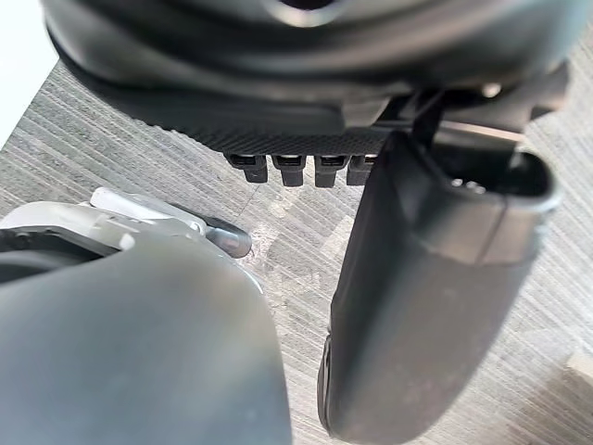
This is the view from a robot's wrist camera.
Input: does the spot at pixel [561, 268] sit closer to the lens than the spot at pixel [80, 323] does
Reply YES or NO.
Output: NO
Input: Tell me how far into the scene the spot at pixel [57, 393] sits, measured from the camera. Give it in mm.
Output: 64 millimeters
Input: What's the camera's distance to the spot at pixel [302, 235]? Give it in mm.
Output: 626 millimeters
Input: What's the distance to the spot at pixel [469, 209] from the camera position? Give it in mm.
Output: 43 millimeters
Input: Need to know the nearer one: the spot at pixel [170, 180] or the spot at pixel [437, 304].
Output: the spot at pixel [437, 304]
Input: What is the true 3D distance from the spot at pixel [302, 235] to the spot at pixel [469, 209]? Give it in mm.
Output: 584 millimeters
